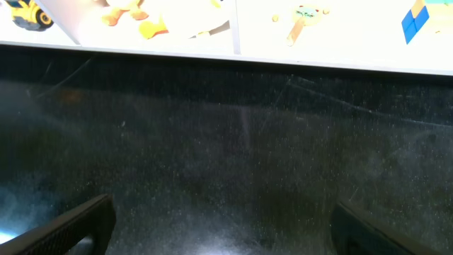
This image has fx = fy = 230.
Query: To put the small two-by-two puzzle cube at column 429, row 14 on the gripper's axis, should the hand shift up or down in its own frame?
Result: Up
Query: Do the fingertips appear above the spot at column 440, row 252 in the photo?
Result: Yes
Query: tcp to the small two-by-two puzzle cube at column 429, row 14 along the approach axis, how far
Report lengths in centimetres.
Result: 27.2 centimetres
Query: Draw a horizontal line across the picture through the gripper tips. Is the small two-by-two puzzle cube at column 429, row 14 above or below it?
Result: Above
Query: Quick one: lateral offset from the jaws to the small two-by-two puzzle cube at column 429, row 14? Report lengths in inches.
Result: Right 10.4 inches
